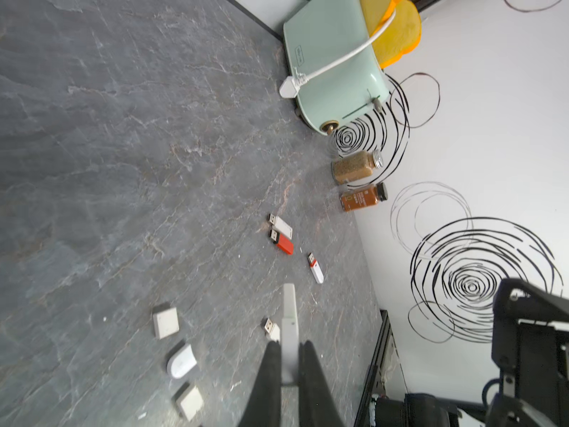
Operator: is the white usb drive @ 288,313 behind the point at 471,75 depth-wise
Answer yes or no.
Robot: No
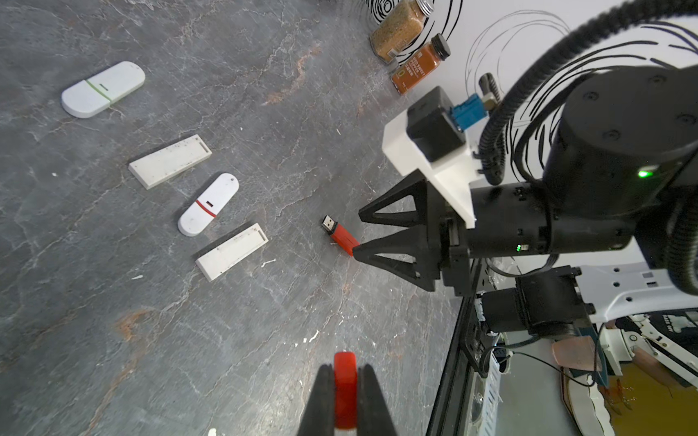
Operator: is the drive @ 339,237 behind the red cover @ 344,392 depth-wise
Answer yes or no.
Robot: Yes
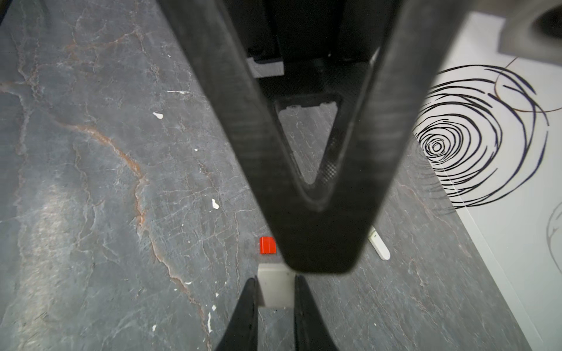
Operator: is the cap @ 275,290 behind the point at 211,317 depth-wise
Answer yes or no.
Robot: No
